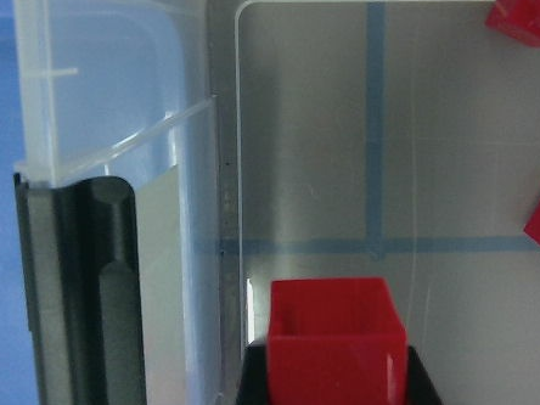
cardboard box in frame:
Nope
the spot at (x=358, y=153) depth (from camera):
0.33 m
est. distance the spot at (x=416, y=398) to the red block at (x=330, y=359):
0.02 m
